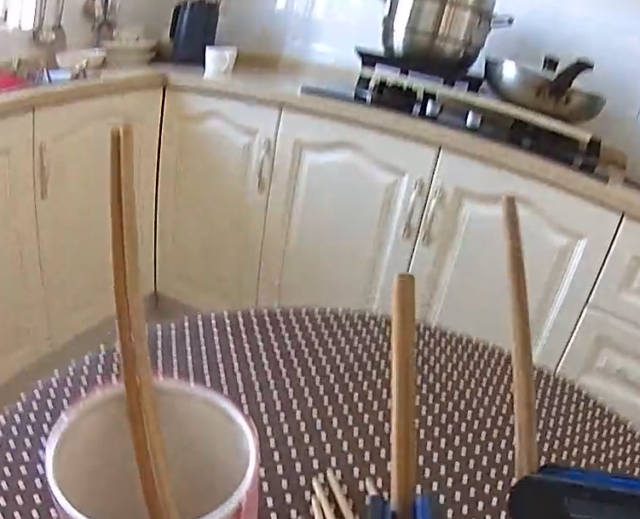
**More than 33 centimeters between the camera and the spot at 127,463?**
nope

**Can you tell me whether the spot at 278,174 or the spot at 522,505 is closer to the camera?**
the spot at 522,505

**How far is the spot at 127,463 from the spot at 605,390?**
120.0 centimeters

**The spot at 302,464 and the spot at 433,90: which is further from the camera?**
the spot at 433,90

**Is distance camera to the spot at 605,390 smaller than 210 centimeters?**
yep

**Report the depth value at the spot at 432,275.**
122.9 centimeters

